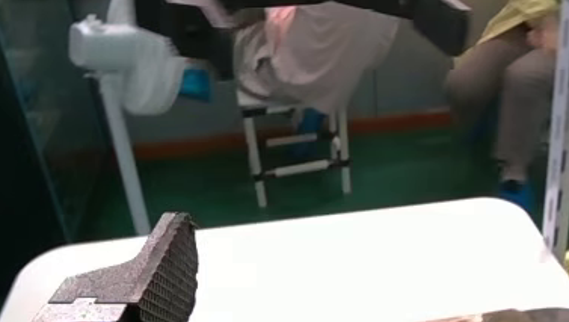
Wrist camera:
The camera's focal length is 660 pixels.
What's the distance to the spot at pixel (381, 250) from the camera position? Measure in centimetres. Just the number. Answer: 72.7
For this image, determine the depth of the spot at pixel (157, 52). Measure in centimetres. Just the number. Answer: 172.7
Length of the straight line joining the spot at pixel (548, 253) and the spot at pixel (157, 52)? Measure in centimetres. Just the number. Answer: 125.0
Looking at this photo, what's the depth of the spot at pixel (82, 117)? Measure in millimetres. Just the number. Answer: 2493
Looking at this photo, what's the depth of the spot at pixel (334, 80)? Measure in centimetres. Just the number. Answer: 210.6
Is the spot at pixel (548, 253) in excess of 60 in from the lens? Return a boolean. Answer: False
